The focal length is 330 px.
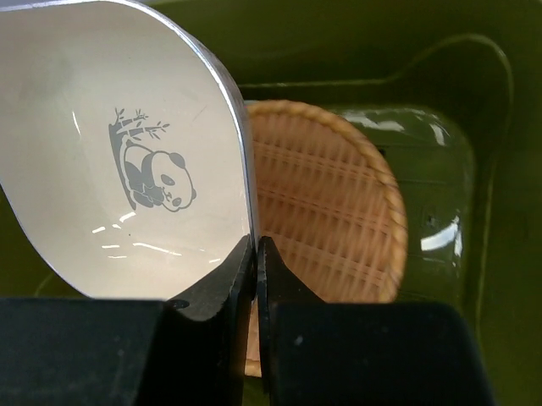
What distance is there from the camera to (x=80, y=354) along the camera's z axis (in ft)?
0.101

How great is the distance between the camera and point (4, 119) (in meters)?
0.171

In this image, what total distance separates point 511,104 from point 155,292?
0.757 feet

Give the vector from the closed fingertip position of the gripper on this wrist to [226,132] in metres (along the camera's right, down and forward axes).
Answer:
(-0.014, -0.052, 0.005)

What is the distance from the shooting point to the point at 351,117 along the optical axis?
1.053 ft

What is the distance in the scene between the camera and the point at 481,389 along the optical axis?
3.1 centimetres

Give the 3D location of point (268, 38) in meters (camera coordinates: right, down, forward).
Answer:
(-0.002, -0.129, 0.250)

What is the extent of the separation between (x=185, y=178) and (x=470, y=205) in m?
0.229

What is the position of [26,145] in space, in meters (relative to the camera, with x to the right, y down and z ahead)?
(-0.134, -0.035, 0.180)

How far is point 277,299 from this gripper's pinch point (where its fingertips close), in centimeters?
7.1

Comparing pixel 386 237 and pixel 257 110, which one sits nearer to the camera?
pixel 386 237

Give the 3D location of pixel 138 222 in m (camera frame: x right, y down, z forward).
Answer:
(-0.079, 0.008, 0.196)

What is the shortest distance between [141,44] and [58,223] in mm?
115

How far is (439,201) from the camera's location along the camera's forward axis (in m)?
0.282

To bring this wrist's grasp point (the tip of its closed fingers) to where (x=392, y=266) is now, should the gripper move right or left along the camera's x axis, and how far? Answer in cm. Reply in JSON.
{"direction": "right", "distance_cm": 7.5}

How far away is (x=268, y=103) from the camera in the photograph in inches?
8.81

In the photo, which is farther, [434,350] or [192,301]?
[192,301]

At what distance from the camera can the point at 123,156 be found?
0.183m

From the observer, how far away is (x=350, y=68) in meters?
0.267

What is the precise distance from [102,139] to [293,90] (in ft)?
0.618

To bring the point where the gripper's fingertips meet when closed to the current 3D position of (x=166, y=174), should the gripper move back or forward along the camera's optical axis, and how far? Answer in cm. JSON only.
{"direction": "forward", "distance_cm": 2.9}

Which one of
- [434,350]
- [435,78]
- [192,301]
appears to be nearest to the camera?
[434,350]

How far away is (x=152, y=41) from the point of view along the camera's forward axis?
0.139 meters

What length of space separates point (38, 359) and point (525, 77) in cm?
22.6

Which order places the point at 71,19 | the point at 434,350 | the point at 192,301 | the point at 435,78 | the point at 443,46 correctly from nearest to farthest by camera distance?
the point at 434,350 → the point at 192,301 → the point at 71,19 → the point at 443,46 → the point at 435,78

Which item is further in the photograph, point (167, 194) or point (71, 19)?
point (167, 194)

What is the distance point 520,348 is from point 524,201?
0.242 feet
